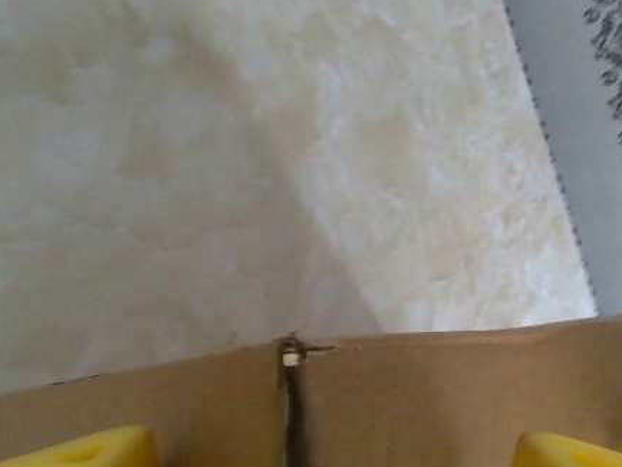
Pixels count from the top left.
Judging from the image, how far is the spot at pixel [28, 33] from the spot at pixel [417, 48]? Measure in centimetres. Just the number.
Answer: 25.4
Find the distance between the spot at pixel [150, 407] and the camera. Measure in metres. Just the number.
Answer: 0.107
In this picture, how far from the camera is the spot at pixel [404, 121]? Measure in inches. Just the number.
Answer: 14.3
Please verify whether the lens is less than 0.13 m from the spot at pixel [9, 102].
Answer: No
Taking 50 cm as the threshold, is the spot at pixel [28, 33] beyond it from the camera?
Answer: No
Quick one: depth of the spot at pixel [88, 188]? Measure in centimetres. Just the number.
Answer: 21.7
